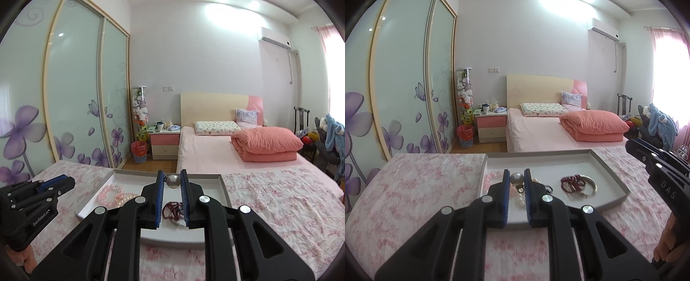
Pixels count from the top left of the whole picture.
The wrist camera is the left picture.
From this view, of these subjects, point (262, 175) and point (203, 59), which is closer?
point (262, 175)

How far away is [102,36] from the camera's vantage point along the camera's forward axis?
1.13 metres

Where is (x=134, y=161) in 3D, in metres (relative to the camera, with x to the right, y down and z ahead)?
(-0.613, 0.343, 2.116)

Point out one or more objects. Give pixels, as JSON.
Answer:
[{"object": "peach pearl strand", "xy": [126, 197]}]

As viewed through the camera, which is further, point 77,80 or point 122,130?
point 122,130

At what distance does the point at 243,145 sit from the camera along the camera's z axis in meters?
1.12

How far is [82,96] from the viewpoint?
1.10 meters

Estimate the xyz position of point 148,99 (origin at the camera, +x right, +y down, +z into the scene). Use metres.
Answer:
(-0.415, -0.722, 2.234)

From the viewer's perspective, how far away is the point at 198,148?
1399 mm

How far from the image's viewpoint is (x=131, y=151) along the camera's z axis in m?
2.33

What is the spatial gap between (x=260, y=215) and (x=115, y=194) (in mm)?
375

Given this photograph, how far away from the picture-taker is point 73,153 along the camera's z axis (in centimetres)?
100.5

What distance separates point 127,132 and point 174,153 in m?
0.89

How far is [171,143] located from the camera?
203.8cm

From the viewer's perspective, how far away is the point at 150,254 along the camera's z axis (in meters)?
0.17

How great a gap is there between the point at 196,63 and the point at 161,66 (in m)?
0.60

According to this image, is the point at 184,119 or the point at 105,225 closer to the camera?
the point at 105,225

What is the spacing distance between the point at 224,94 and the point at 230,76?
1.174 ft
